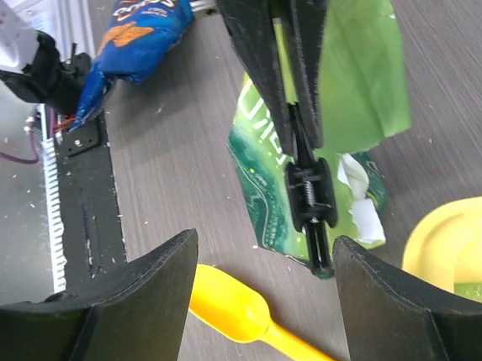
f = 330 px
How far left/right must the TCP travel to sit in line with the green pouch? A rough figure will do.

Roughly 71 mm to the right for the green pouch.

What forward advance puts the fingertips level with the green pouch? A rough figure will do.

Approx. 136 mm.

